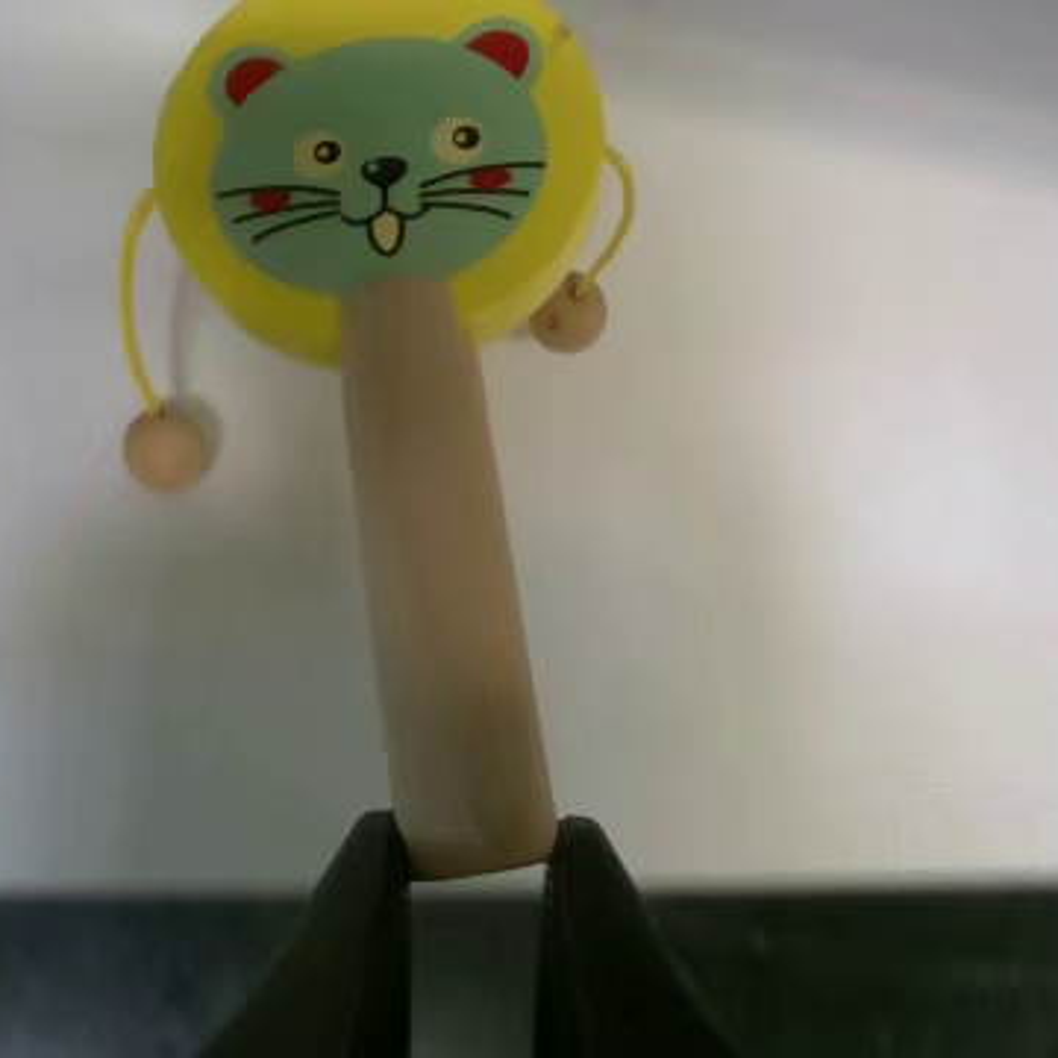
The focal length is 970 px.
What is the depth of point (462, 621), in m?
0.10
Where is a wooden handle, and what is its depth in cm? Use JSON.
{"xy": [471, 792], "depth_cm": 9.2}
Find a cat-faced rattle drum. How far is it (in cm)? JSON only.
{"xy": [374, 195], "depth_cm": 11.2}
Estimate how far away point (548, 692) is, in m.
0.16
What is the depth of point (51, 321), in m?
0.15
